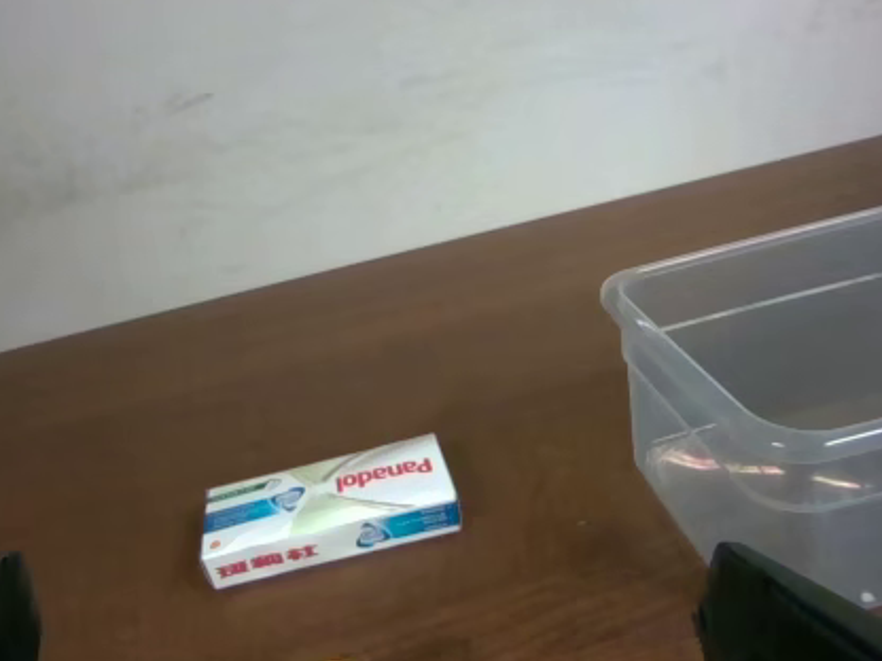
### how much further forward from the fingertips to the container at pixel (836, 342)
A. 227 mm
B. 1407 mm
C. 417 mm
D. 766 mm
A

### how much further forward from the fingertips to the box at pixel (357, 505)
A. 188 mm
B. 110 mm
A

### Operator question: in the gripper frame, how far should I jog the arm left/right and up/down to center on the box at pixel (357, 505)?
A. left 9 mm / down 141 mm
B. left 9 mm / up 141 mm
A

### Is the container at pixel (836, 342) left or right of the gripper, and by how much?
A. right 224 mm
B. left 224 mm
A

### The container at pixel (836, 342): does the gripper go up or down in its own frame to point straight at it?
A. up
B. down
B

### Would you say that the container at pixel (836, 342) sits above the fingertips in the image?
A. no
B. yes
B

